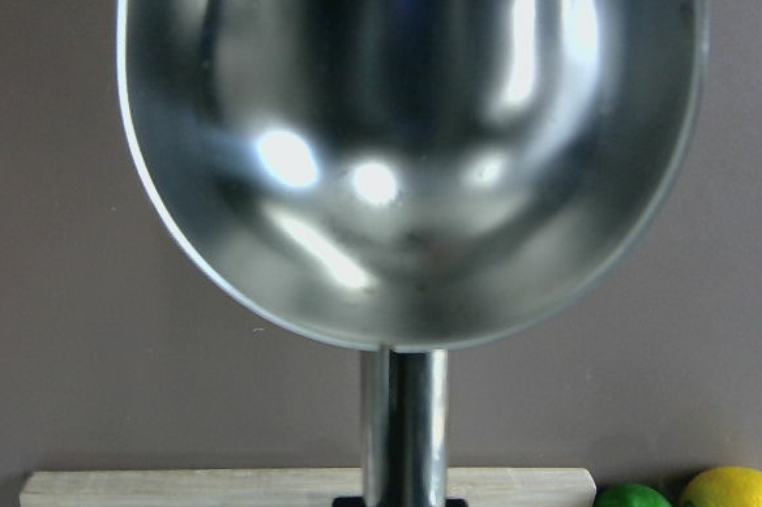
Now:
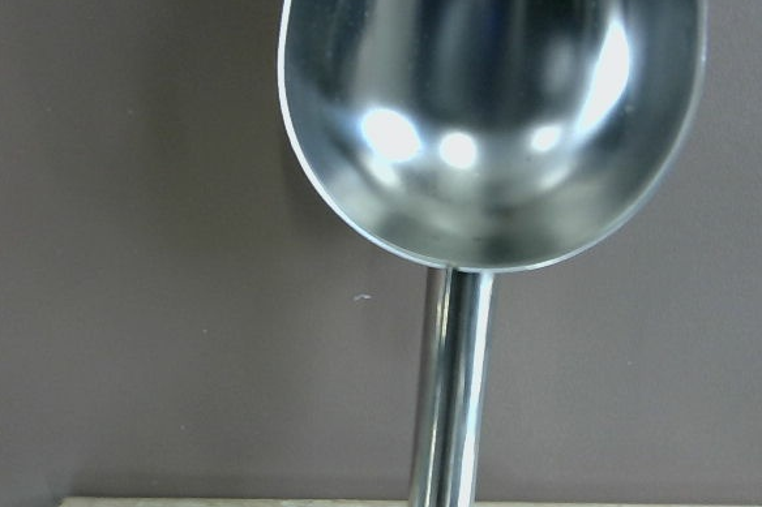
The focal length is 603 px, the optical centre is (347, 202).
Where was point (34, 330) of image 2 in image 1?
[27, 350]
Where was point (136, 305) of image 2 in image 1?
[103, 334]
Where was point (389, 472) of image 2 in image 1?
[269, 448]
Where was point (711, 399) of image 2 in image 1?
[469, 397]
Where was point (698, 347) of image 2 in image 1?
[459, 364]
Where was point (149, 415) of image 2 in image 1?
[104, 409]
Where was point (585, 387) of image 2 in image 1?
hidden
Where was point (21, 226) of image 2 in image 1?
[28, 279]
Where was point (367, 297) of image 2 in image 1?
[258, 331]
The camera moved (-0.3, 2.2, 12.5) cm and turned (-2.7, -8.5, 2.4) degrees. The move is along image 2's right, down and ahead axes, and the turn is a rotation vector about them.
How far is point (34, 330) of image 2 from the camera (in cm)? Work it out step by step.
In image 1: (27, 350)
Lens distortion: small
Without the rotation = (27, 350) rotated by (2.7, 8.5, -2.4) degrees = (142, 322)
Disparity in x = 142 − 34 = 108 px
Pixels from centre = 142 − 347 = -205 px
Depth = (focal length × move right − pixels from centre × move ahead) ÷ disparity = (603 × (-0.3) − (-205) × 12.5) ÷ 108 = (-180.9 − (-2562.5)) ÷ 108 = 2381.6 ÷ 108 = 22.1 cm
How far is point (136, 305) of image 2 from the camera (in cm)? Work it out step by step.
In image 1: (103, 334)
Lens distortion: small
Without the rotation = (103, 334) rotated by (2.7, 8.5, -2.4) degrees = (208, 307)
Disparity in x = 208 − 136 = 72 px
Pixels from centre = 208 − 347 = -139 px
Depth = (focal length × move right − pixels from centre × move ahead) ÷ disparity = (603 × (-0.3) − (-139) × 12.5) ÷ 72 = (-180.9 − (-1737.5)) ÷ 72 = 1556.6 ÷ 72 = 21.6 cm
